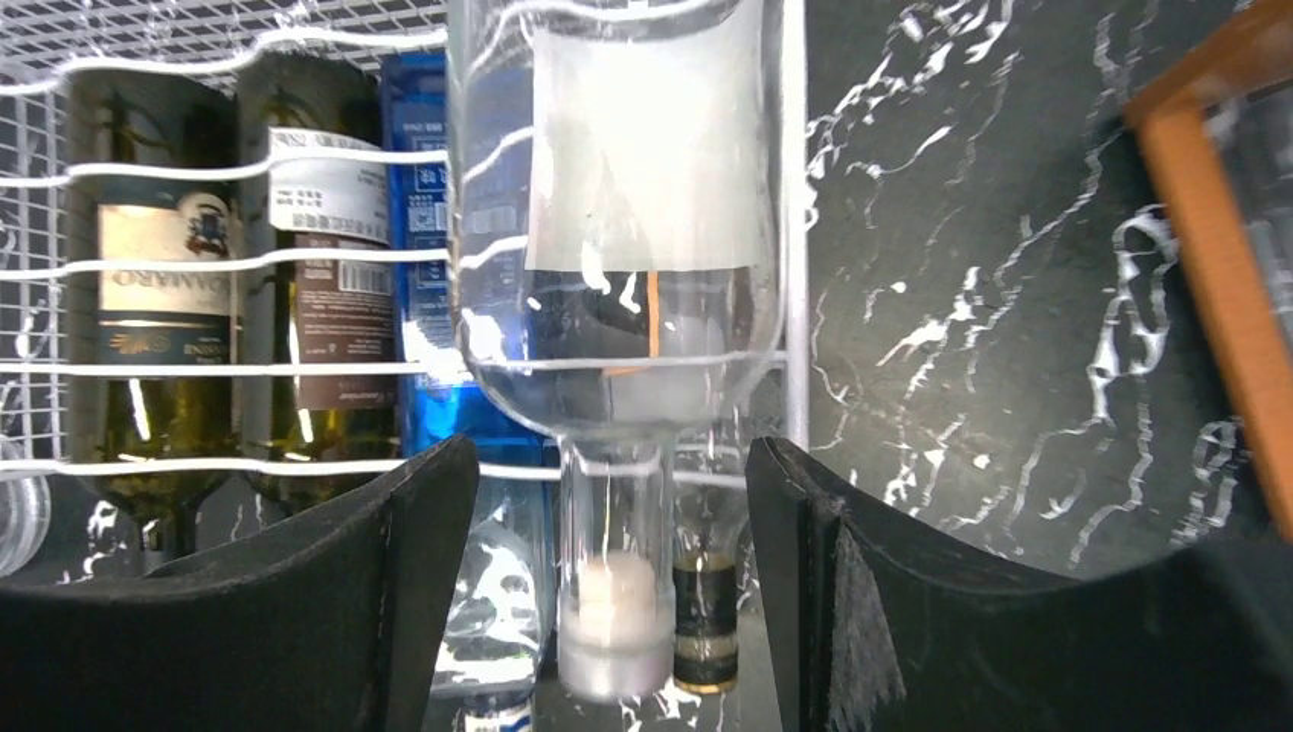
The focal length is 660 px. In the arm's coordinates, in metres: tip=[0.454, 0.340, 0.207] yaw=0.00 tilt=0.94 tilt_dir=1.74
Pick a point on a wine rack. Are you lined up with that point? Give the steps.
Wine rack: at (200, 38)
Where the gripper would land, going straight down: (641, 443)
Offset right in the picture ≈ -0.299 m
Offset up in the picture ≈ 0.230 m
Picture right, in the arm's axes = (cos(yaw), sin(yaw)) = (cos(0.00), sin(0.00)) = (1.000, 0.000)
Picture up, in the arm's axes = (-sin(yaw), cos(yaw)) = (0.000, 1.000)
Move = offset right · picture right + offset up · picture up = -0.299 · (1.000, 0.000) + 0.230 · (0.000, 1.000) = (-0.299, 0.230) m
Target = tip + move = (0.454, 0.340) + (-0.299, 0.230) = (0.155, 0.570) m
Length of the move = √((-0.299)² + 0.230²) = 0.377 m
Lined up (within 0.02 m)? 0.377 ≥ 0.02, so no
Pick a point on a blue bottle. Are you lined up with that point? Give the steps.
Blue bottle: at (505, 595)
Where the gripper would land, going straight down: (641, 443)
Offset right in the picture ≈ -0.081 m
Offset up in the picture ≈ -0.071 m
Picture right, in the arm's axes = (cos(yaw), sin(yaw)) = (cos(0.00), sin(0.00)) = (1.000, 0.000)
Picture up, in the arm's axes = (-sin(yaw), cos(yaw)) = (0.000, 1.000)
Move = offset right · picture right + offset up · picture up = -0.081 · (1.000, 0.000) + (-0.071) · (0.000, 1.000) = (-0.081, -0.071) m
Target = tip + move = (0.454, 0.340) + (-0.081, -0.071) = (0.373, 0.269) m
Length of the move = √((-0.081)² + (-0.071)²) = 0.108 m
Lined up (within 0.02 m)? 0.108 ≥ 0.02, so no
